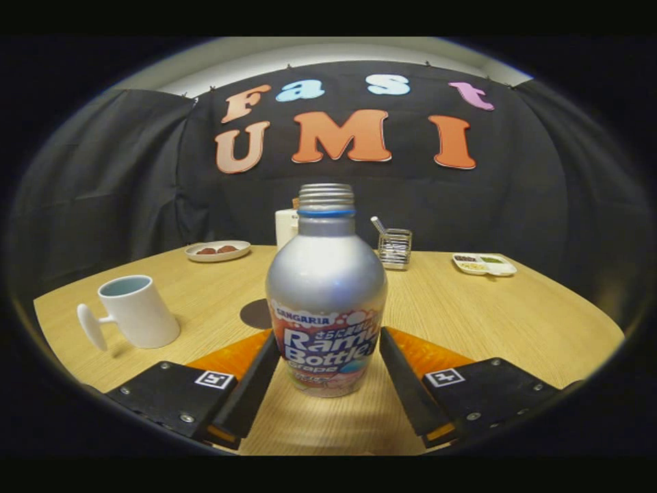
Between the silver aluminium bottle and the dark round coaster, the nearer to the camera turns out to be the silver aluminium bottle.
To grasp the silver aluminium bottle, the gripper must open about 0.062 m.
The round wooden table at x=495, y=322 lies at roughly 0.227 m from the camera.
